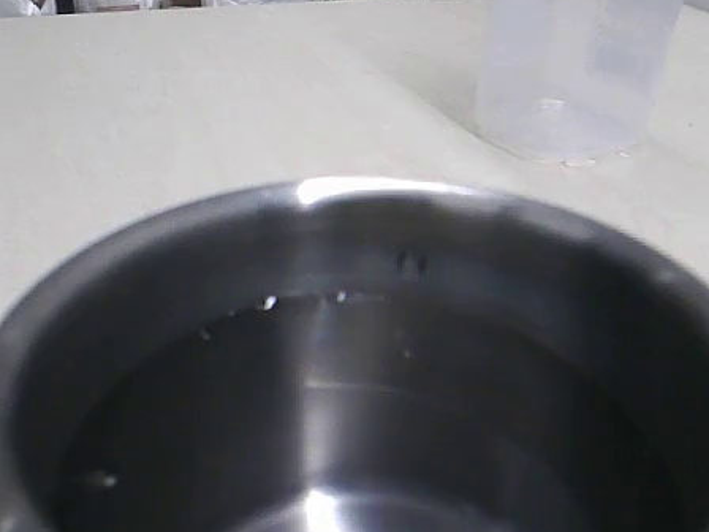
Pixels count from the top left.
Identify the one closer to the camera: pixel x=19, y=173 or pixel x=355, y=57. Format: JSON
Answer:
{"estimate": "pixel x=19, y=173"}
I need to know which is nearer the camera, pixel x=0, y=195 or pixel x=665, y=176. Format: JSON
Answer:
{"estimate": "pixel x=0, y=195"}
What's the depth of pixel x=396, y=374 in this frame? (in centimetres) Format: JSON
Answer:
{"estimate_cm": 11.6}
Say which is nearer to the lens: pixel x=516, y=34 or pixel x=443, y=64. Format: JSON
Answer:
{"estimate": "pixel x=516, y=34"}
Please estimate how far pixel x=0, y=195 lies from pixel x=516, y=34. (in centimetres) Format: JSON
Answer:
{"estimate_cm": 20.8}
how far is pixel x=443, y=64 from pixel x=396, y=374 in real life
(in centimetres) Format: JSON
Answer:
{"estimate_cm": 36.3}
